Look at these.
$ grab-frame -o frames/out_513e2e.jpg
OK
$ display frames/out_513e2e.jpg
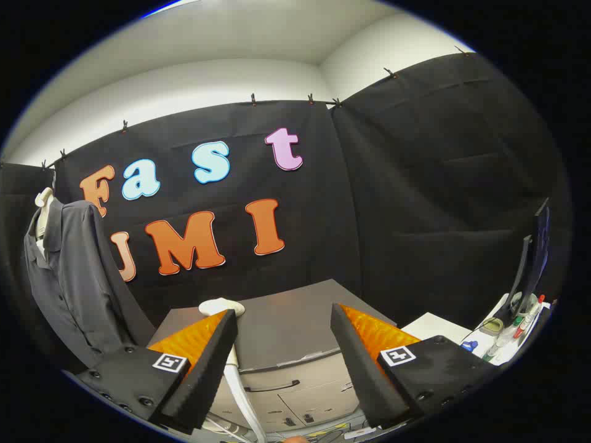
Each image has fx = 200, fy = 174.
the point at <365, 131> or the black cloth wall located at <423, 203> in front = the black cloth wall located at <423, 203>
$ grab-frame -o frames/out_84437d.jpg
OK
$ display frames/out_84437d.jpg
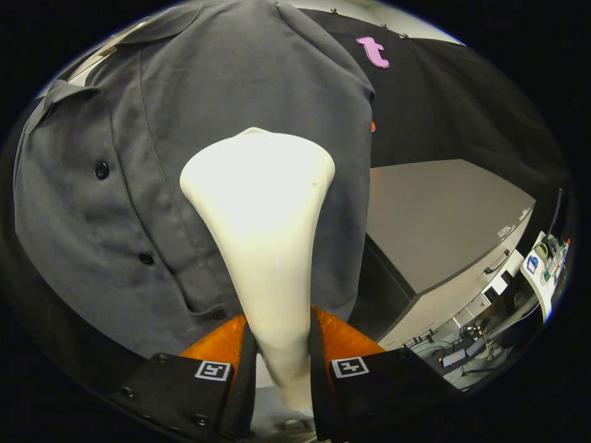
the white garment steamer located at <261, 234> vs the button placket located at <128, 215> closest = the white garment steamer
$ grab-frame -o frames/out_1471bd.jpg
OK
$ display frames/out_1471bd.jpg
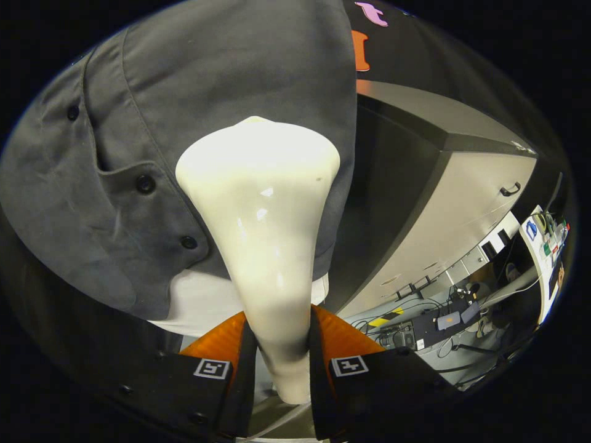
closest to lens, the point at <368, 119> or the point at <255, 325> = the point at <255, 325>
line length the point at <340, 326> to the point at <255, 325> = 5.2 cm
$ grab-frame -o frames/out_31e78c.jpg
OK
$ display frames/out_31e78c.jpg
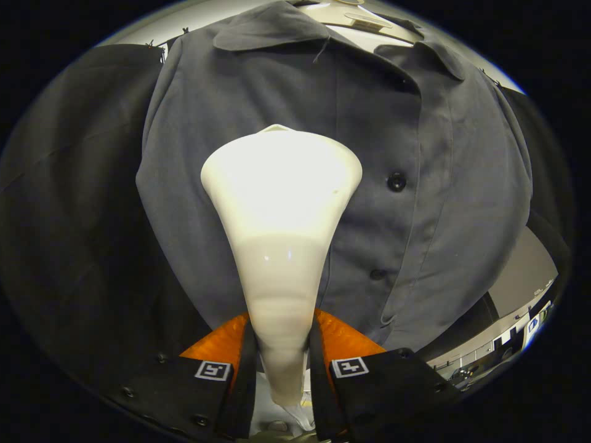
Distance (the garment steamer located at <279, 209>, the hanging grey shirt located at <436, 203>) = 15.8 cm
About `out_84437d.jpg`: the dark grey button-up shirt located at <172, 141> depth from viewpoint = 12.5 cm
